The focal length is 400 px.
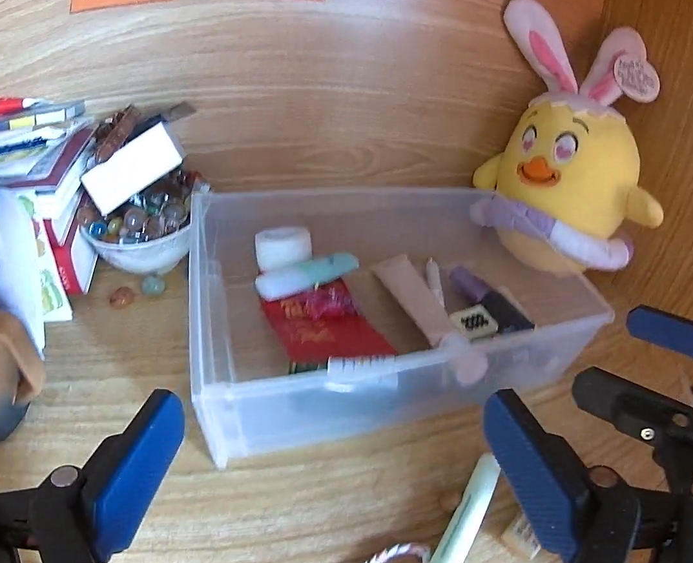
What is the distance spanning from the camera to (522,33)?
1.001ft

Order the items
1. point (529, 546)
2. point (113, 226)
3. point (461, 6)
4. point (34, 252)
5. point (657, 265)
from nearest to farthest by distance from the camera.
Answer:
point (529, 546), point (34, 252), point (113, 226), point (461, 6), point (657, 265)

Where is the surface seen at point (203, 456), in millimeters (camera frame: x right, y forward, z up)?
(-80, 197, -99)

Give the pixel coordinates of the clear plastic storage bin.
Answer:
(219, 319)

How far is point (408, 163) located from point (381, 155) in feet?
0.108

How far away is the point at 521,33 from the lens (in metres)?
0.305

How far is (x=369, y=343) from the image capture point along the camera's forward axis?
201mm

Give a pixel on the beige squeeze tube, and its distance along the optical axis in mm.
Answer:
(415,299), 286 mm

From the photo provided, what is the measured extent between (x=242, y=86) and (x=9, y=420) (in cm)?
30.7

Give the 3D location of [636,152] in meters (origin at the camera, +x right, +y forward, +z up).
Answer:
(0.271, 0.282, 0.120)

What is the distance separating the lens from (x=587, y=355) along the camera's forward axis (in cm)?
29.5

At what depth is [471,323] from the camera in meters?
0.280

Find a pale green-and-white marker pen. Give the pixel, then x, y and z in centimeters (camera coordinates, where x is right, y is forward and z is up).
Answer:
(453, 540), at (5.5, 16.3, -12.9)

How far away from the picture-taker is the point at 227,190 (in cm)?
35.4

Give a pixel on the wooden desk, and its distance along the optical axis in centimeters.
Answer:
(269,514), 17.9 centimeters

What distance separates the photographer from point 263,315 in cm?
28.4

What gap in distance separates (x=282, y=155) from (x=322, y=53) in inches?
3.99

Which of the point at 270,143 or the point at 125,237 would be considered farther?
the point at 270,143

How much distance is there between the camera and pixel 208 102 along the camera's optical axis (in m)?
0.298

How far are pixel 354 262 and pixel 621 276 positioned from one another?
31.9 centimetres

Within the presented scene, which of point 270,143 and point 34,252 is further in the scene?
point 270,143
